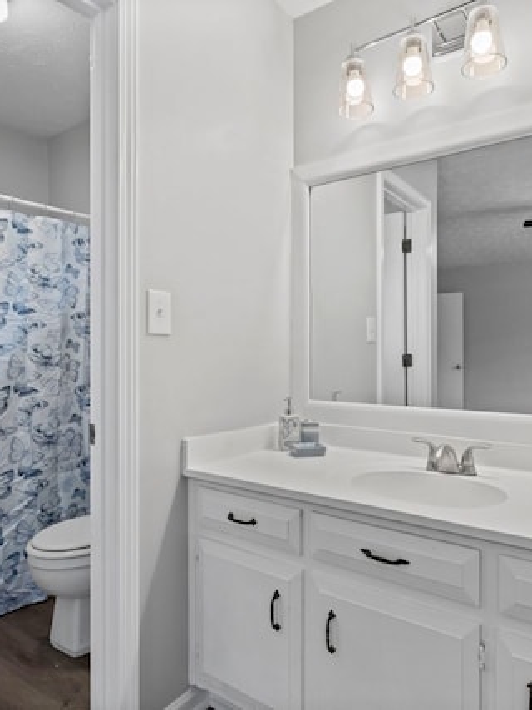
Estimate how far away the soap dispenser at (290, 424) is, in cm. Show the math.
Edges: (290, 397), (287, 450)
Actual size ≈ 19.3 cm
Size in the image = √((290 − 287)² + (450 − 397)²) = 53 px
Focal length ≈ 510 px
Depth = focal length × actual size / size in the image = 510 × 19.3 / 53 = 185.7 cm
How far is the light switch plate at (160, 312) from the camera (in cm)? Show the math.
Edges: (159, 290), (159, 336)
Actual size ≈ 13.5 cm
Size in the image = 336 − 290 = 46 px
Depth = focal length × actual size / size in the image = 510 × 13.5 / 46 = 149.7 cm
